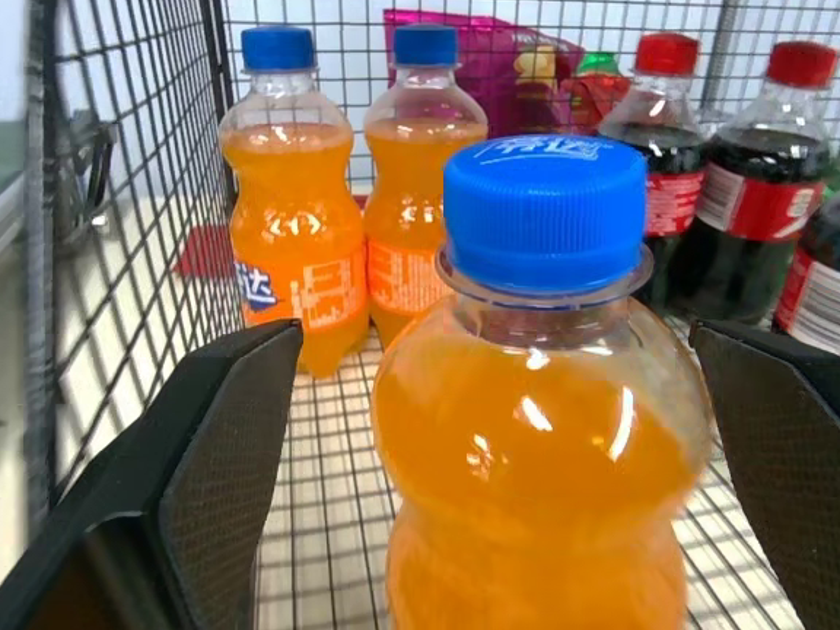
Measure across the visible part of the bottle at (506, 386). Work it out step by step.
True size ≈ 5.7 cm
Edge pixels: (375, 386), (703, 386)
Apparent size = 703 - 375 = 328 px
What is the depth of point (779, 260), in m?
0.316
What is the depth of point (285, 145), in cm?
25.7
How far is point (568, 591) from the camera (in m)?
0.102
